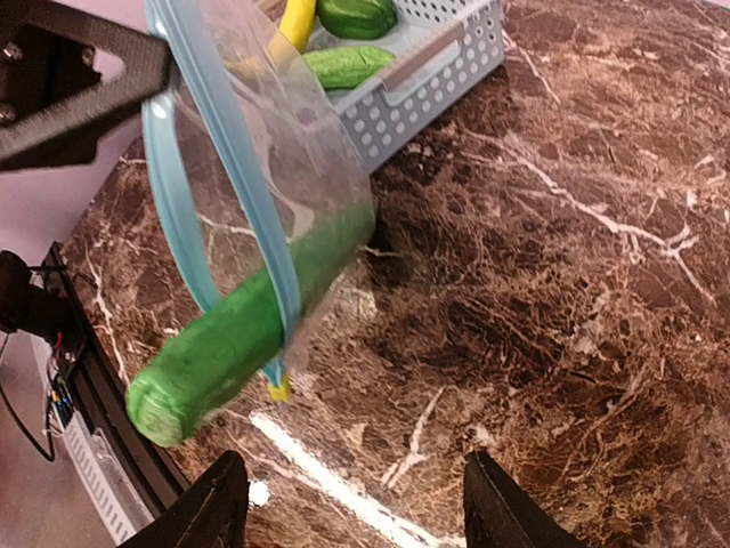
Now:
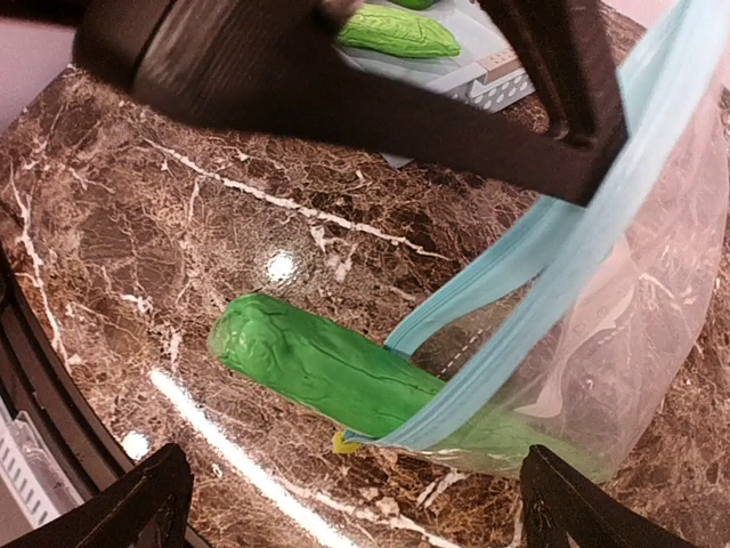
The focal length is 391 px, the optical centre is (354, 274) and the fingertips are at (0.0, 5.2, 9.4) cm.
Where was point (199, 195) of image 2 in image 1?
[213, 244]
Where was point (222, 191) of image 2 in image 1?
[230, 237]
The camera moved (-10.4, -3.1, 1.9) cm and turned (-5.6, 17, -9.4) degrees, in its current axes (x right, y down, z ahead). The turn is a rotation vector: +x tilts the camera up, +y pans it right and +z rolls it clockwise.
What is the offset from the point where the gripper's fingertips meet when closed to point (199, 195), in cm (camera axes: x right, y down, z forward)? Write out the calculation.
Match in image 1: (213, 244)
Lens distortion: small
Without the rotation = (213, 244) rotated by (5.6, -17, 9.4) degrees = (70, 158)
Disparity in x = 70 − 199 = -129 px
Pixels from centre = 70 − 354 = -284 px
Depth = (focal length × move right − pixels from centre × move ahead) / disparity = (391 × (-10.4) − (-284) × 1.9) / (-129) = (-4066.4 − (-539.6)) / (-129) = -3526.8 / (-129) = 27.3 cm
Right of the camera ≈ -11.7 cm
Down from the camera ≈ -5.9 cm
From the fingertips = (right, down, depth) − fingertips = (-11.7, -5.9, 27.3) − (0.0, 5.2, 9.4) = (-11.7, -11.1, 17.9) cm
Between the fingers? no
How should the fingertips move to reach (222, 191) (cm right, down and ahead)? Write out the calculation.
Match in image 1: (230, 237)
Lens distortion: small
Without the rotation = (230, 237) rotated by (5.6, -17, 9.4) degrees = (94, 155)
Disparity in x = 94 − 222 = -128 px
Pixels from centre = 94 − 354 = -260 px
Depth = (focal length × move right − pixels from centre × move ahead) / disparity = (391 × (-10.4) − (-260) × 1.9) / (-128) = (-4066.4 − (-494)) / (-128) = -3572.4 / (-128) = 27.9 cm
Right of the camera ≈ -9.9 cm
Down from the camera ≈ -6.3 cm
From the fingertips = (right, down, depth) − fingertips = (-9.9, -6.3, 27.9) − (0.0, 5.2, 9.4) = (-9.9, -11.5, 18.5) cm
Between the fingers? no
